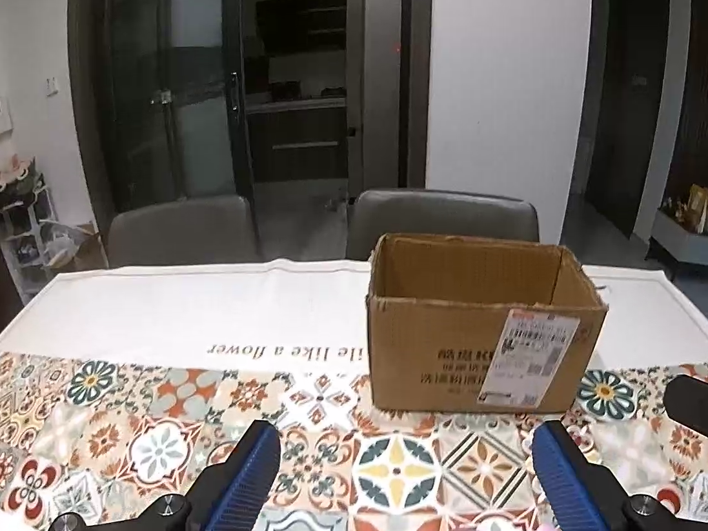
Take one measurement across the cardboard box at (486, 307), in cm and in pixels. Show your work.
Physical span ≈ 20.3 cm
Opposite edges: (485, 412), (488, 239)
Span in pixels = sqrt((488 - 485)^2 + (412 - 239)^2) = 173 px
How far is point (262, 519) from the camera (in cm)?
32.3
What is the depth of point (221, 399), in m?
0.44
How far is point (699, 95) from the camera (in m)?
1.68
